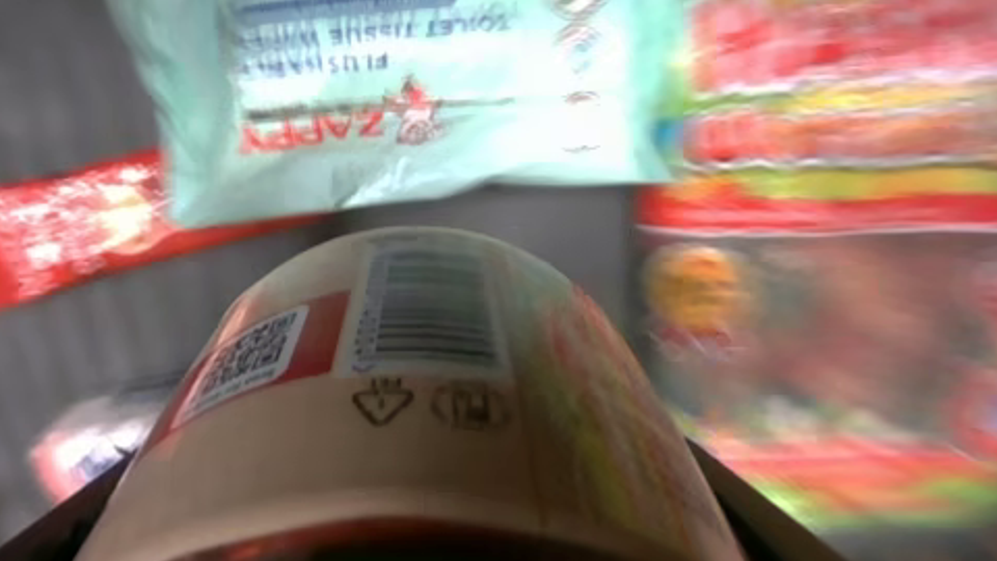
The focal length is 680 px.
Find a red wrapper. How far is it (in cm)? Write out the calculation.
Pixel: (44, 227)
Opposite edges: (99, 165), (126, 266)
Size in pixels = √((126 − 99)² + (266 − 165)²) = 105 px
Physical size ≈ 2.8 cm
Distance = focal length × physical size ÷ size in pixels = 680 × 2.8 ÷ 105 = 18.1 cm
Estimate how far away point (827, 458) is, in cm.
18.9
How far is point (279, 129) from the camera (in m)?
0.153
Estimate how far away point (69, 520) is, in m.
0.070
